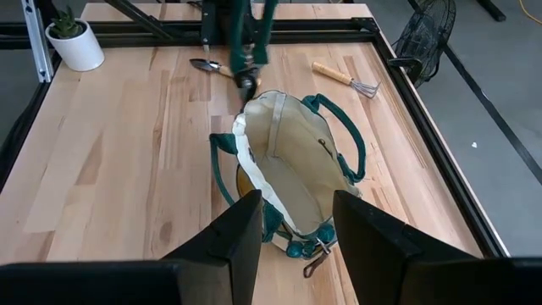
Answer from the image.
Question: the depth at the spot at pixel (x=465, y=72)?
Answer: Roughly 203.6 cm.

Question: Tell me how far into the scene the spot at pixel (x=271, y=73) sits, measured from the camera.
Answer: It's about 60.6 cm away.

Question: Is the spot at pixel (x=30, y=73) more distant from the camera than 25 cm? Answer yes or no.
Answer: Yes

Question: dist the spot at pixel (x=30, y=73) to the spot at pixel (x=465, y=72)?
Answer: That's roughly 246.3 cm.

